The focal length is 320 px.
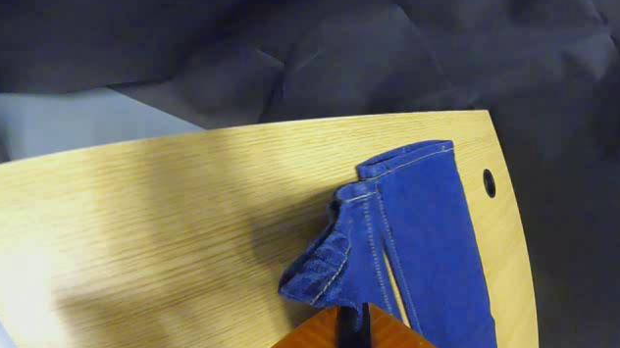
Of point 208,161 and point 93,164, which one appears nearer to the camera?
point 93,164

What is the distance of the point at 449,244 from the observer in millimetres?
367

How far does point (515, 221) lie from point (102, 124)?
1.166 metres

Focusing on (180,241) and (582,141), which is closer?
(180,241)

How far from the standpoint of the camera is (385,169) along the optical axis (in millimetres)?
315

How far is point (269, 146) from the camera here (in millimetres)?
248

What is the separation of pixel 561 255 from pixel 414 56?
0.627m

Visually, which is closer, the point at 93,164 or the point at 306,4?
the point at 93,164

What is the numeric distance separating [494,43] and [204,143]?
0.632 metres

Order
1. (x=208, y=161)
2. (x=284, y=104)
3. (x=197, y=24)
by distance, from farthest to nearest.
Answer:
(x=284, y=104), (x=197, y=24), (x=208, y=161)

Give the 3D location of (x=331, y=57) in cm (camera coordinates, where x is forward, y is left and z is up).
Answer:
(71.8, -4.4, 32.4)

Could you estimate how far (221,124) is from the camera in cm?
99.8

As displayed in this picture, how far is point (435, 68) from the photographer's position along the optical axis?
64.0 cm

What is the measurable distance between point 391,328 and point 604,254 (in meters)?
0.665

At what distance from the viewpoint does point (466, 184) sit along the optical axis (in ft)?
1.461

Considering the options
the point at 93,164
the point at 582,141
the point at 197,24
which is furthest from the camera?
the point at 197,24

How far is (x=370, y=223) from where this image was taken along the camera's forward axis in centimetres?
28.0

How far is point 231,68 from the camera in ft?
2.676

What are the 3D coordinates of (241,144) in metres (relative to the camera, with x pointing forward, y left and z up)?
(0.234, 0.052, 0.025)

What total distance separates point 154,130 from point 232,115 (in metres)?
0.265

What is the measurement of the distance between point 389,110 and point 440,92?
0.141m

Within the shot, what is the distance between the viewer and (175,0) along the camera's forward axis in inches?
18.70

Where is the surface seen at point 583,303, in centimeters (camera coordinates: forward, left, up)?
(46.6, -62.6, -35.5)
